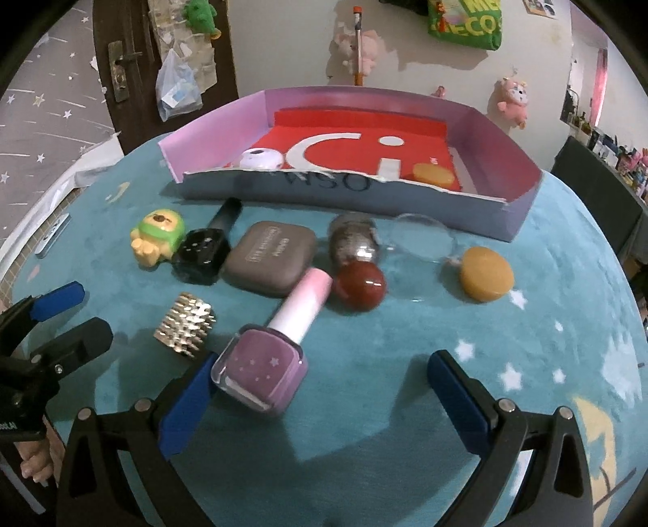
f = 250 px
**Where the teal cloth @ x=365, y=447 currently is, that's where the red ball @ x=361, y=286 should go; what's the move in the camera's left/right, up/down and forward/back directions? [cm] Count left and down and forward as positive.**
0.0, 7.0, -3.0

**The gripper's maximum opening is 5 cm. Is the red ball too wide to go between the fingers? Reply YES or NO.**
NO

